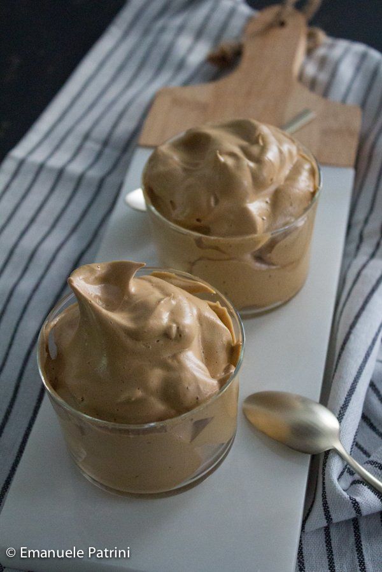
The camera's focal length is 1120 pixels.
Prompt: So how long's the spoon bowl seen at (x=292, y=421)?
a: 13.8 centimeters
b: 4.2 centimeters
c: 7.7 centimeters
Response: b: 4.2 centimeters

Prompt: Quick one: is the glass bowl filled with mousse seen at (x=142, y=375) under 20 centimeters wide?
a: Yes
b: No
Response: a: Yes

Prompt: Do you know how wide the glass cup seen at (x=152, y=440) is?
a: 8.9 centimeters
b: 18.9 centimeters
Response: a: 8.9 centimeters

Prompt: Of the two, the wooden cutting board seen at (x=261, y=95) and the glass rim seen at (x=148, y=424), which one is farther back?
a: the wooden cutting board
b: the glass rim
Response: a: the wooden cutting board

Prompt: Tell me the width of the glass rim seen at (x=148, y=424) in the real world.
a: 27.6 centimeters
b: 14.6 centimeters
c: 7.8 centimeters
Response: c: 7.8 centimeters

